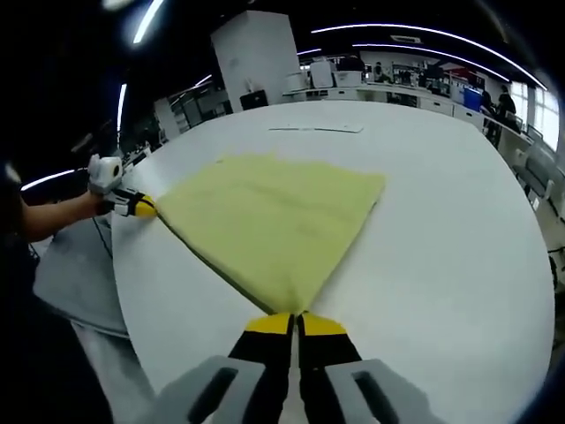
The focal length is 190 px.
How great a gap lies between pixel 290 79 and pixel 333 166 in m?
2.688

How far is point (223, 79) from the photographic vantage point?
238.6 centimetres

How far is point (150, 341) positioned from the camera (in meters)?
0.129

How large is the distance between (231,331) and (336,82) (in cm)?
255.4

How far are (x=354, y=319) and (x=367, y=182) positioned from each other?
0.165 metres

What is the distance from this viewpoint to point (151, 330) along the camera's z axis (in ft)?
0.454

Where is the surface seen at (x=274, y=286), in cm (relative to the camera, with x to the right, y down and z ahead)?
(-1.3, 4.7, 14.1)

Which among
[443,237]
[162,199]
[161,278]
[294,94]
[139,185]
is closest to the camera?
[443,237]

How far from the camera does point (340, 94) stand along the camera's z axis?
180.9 centimetres

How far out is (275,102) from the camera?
2.418m

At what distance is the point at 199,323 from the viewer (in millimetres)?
140

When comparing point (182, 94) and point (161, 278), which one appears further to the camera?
point (182, 94)

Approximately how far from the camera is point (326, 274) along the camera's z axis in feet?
0.468

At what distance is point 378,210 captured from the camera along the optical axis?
0.194m

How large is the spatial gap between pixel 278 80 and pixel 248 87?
0.484 meters

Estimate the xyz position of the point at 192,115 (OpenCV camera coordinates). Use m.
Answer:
(-2.974, -3.370, 4.307)

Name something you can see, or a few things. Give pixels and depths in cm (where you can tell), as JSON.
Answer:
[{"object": "grey cloth", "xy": [75, 274]}, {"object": "thin line marking", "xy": [315, 129], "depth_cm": 45.4}, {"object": "garment", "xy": [269, 221], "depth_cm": 19.6}]

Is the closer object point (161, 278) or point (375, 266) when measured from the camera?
point (375, 266)
